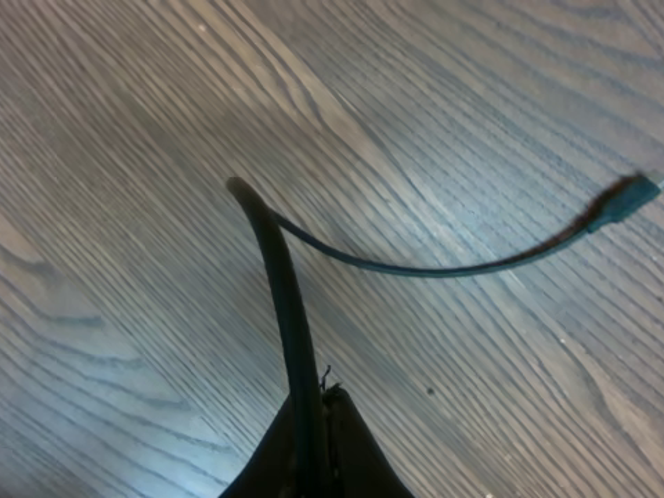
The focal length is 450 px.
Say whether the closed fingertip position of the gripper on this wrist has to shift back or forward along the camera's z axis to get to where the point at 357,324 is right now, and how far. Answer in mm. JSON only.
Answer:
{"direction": "forward", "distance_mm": 129}

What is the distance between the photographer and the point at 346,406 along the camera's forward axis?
3.19 inches

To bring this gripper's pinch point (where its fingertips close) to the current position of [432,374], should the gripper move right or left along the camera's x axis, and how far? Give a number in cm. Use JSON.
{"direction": "right", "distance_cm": 5.3}

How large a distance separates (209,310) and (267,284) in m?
0.032

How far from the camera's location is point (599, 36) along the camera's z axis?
0.697 ft

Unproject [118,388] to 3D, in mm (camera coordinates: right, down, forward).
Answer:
(-111, 72, 229)

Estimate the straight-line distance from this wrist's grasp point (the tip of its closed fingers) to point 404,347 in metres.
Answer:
0.136

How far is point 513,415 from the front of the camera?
22.5 cm

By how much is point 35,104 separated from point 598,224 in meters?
0.283

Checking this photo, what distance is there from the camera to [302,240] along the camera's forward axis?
0.721 feet

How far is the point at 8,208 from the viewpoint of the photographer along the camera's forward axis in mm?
224

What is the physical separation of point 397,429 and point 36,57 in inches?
10.21

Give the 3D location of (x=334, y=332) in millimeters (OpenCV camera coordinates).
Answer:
(1, 42, 225)

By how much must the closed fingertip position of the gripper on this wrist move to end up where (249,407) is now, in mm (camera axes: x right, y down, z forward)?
(-39, 47, 133)

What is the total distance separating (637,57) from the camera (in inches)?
8.38

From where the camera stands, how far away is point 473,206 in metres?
0.219

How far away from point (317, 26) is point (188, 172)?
94 millimetres

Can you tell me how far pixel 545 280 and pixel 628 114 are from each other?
8.8 cm

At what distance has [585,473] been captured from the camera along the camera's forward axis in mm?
226

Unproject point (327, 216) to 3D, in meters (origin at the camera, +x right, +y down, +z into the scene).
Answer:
(-0.003, -0.016, 0.221)

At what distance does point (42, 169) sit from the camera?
22.3 cm
